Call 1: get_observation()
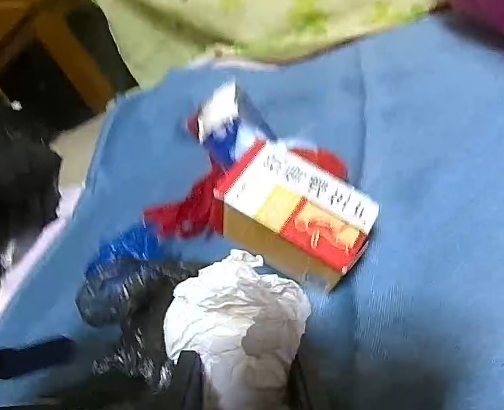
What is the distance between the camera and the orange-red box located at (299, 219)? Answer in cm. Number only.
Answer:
20.8
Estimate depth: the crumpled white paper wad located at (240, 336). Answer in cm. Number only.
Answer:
11.4
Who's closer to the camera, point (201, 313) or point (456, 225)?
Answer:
point (201, 313)
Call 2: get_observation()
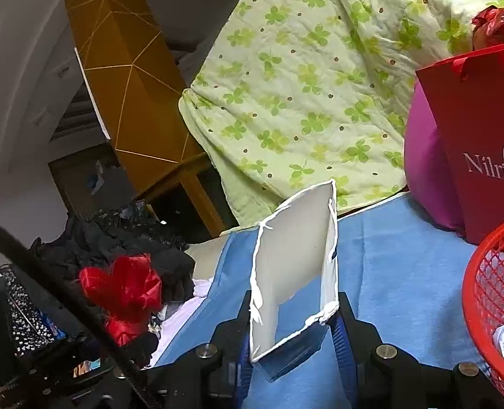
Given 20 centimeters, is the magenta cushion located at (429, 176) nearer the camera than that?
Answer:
No.
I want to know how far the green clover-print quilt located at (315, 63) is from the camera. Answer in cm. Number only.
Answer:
104.8
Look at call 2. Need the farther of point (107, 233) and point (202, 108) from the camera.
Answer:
point (202, 108)
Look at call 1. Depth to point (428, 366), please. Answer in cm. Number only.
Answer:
16.3
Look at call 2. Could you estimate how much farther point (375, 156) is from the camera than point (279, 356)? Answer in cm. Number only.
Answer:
87.6
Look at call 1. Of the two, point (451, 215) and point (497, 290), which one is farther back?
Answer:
point (451, 215)
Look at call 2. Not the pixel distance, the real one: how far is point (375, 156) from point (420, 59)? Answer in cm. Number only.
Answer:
42.9
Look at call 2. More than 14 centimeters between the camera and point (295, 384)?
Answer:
Yes.
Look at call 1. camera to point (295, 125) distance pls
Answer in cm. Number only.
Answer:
44.8
